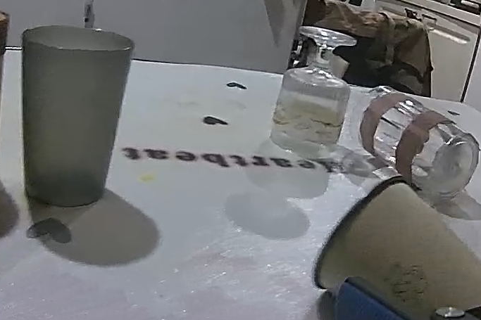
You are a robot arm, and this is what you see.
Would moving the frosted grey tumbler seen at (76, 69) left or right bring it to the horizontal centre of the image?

right

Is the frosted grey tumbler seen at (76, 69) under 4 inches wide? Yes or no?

yes

